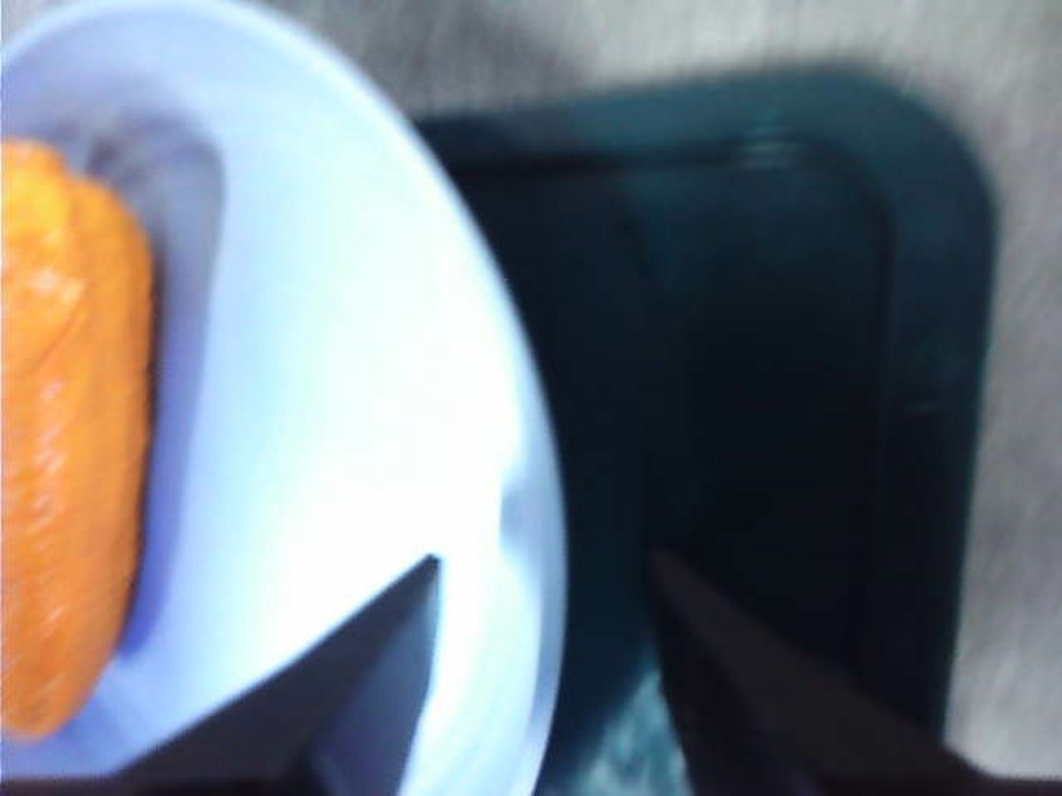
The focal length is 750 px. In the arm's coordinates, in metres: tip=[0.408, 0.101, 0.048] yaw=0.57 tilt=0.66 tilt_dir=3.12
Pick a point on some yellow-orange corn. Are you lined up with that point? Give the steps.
Yellow-orange corn: pixel (67, 431)
Going straight down, the gripper lands at: (585, 561)
Error right in the picture ≈ -0.100 m
Error up in the picture ≈ 0.020 m
Picture right, in the arm's axes = (cos(yaw), sin(yaw)) = (cos(0.57), sin(0.57)) = (0.842, 0.540)
Picture up, in the arm's axes = (-sin(yaw), cos(yaw)) = (-0.540, 0.842)
Move = error right × picture right + error up × picture up = -0.100 × (0.842, 0.540) + 0.020 × (-0.540, 0.842) = (-0.095, -0.037) m
Target = tip + move = (0.408, 0.101) + (-0.095, -0.037) = (0.313, 0.064) m
Length of the move = √((-0.095)² + (-0.037)²) = 0.102 m
Lined up (within 0.02 m)? 0.102 ≥ 0.02, so no
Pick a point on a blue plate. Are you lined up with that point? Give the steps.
Blue plate: pixel (334, 382)
Going straight down, the gripper lands at: (585, 561)
Error right in the picture ≈ -0.055 m
Error up in the picture ≈ 0.031 m
Picture right, in the arm's axes = (cos(yaw), sin(yaw)) = (cos(0.57), sin(0.57)) = (0.842, 0.540)
Picture up, in the arm's axes = (-sin(yaw), cos(yaw)) = (-0.540, 0.842)
Move = error right × picture right + error up × picture up = -0.055 × (0.842, 0.540) + 0.031 × (-0.540, 0.842) = (-0.063, -0.004) m
Target = tip + move = (0.408, 0.101) + (-0.063, -0.004) = (0.345, 0.097) m
Length of the move = √((-0.063)² + (-0.004)²) = 0.063 m
Lined up (within 0.02 m)? 0.063 ≥ 0.02, so no
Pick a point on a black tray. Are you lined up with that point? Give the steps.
Black tray: pixel (780, 332)
Going straight down, the gripper lands at: (585, 561)
Error right in the picture ≈ 0.034 m
Error up in the picture ≈ 0.040 m
Picture right, in the arm's axes = (cos(yaw), sin(yaw)) = (cos(0.57), sin(0.57)) = (0.842, 0.540)
Picture up, in the arm's axes = (-sin(yaw), cos(yaw)) = (-0.540, 0.842)
Move = error right × picture right + error up × picture up = 0.034 × (0.842, 0.540) + 0.040 × (-0.540, 0.842) = (0.007, 0.052) m
Target = tip + move = (0.408, 0.101) + (0.007, 0.052) = (0.415, 0.153) m
Length of the move = √(0.007² + 0.052²) = 0.052 m
Lined up (within 0.02 m)? 0.052 ≥ 0.02, so no
